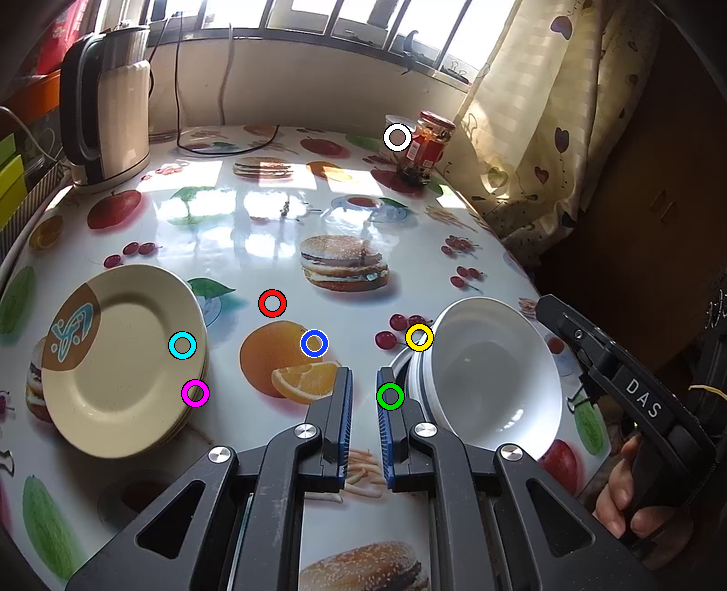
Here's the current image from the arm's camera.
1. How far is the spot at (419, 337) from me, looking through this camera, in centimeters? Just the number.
25.7
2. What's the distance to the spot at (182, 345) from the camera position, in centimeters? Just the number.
15.1
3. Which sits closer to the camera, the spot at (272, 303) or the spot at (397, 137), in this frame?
spot at (272, 303)
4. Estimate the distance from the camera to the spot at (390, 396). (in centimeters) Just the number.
9.7
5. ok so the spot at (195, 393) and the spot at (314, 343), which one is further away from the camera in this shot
spot at (314, 343)
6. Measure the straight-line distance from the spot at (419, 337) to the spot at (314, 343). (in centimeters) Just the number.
9.9
